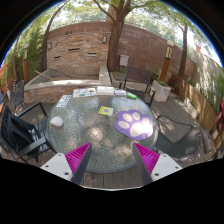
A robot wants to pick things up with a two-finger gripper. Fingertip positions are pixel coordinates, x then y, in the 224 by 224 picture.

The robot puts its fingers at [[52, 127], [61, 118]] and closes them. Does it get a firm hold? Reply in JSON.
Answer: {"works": true}

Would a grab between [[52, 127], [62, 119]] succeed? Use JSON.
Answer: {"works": true}

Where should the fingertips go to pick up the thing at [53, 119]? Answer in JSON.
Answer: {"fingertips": [[52, 127], [62, 119]]}

